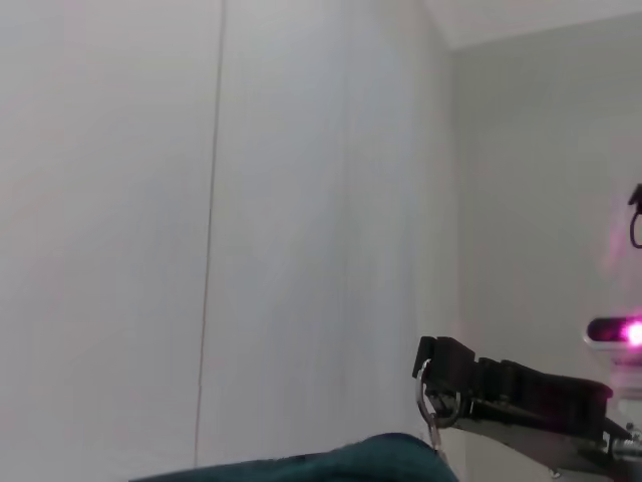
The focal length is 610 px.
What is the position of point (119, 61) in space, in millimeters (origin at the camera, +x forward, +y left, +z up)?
(599, 189, 177)

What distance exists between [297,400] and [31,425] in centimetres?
42.1

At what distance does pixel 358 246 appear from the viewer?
1.074 meters

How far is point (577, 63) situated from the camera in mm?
1630

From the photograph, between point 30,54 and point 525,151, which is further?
point 525,151

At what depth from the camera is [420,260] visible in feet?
4.503

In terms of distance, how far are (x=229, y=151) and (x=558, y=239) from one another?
1101mm

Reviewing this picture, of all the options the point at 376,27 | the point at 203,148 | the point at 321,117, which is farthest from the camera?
the point at 376,27

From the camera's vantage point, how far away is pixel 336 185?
3.328 ft

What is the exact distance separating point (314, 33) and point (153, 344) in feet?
1.958

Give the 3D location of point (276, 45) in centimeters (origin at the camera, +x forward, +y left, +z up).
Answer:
(87.3, 5.4, 28.2)

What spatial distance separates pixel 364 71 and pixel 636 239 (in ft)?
2.730

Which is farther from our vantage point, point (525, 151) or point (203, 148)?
point (525, 151)

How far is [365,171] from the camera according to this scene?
1130 mm

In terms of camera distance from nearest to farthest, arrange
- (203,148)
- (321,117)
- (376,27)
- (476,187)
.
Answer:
1. (203,148)
2. (321,117)
3. (376,27)
4. (476,187)

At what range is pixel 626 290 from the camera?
4.892 feet

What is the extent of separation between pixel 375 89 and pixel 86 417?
2.861 ft

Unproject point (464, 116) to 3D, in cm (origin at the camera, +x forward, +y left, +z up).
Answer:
(172.7, -42.3, 35.7)

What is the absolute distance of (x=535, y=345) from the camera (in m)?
1.548

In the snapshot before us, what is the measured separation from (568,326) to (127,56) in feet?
4.219

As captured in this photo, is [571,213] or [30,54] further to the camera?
[571,213]

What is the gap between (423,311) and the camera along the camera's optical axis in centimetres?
136.5

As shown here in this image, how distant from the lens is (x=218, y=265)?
0.710 meters
